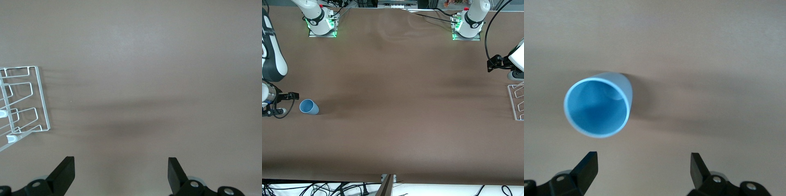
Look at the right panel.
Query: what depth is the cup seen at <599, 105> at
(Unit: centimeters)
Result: 26.6 centimeters, roughly.
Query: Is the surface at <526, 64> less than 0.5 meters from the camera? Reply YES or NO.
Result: YES
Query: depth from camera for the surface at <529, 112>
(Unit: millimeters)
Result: The camera is 304 millimeters from the surface at <529, 112>.
